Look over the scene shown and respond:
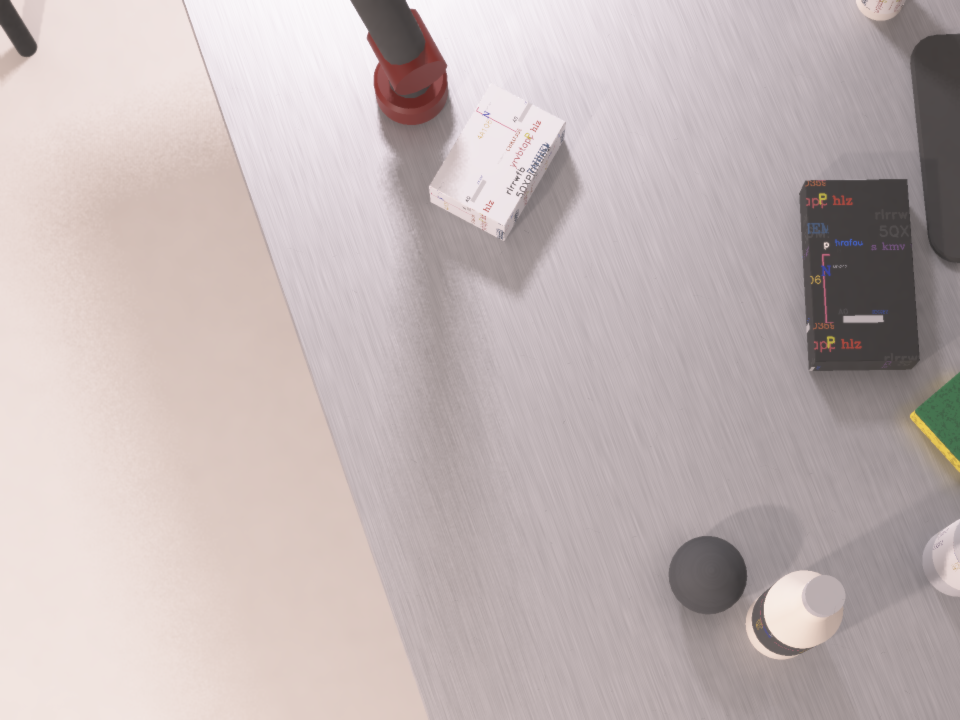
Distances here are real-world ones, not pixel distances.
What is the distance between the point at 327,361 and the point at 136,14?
41.33 inches

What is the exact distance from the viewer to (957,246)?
1.675 m

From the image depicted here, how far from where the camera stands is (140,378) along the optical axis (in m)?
2.421

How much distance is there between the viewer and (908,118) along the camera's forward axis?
171.5cm

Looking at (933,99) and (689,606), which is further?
(933,99)

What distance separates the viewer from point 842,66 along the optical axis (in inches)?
68.02

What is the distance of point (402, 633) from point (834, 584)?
0.407 m

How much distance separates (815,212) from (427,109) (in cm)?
36.3

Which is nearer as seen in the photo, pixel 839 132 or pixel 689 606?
pixel 689 606

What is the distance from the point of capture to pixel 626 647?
1.604 metres

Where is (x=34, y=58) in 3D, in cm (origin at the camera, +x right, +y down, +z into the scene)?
(-60.8, -41.2, 252.8)

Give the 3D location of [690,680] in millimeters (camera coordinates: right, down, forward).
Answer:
(181, 276, 1597)

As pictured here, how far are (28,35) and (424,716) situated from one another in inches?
41.16

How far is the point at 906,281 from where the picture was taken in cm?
164.0

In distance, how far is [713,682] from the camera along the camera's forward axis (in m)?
1.596

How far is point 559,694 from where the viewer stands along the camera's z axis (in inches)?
62.81
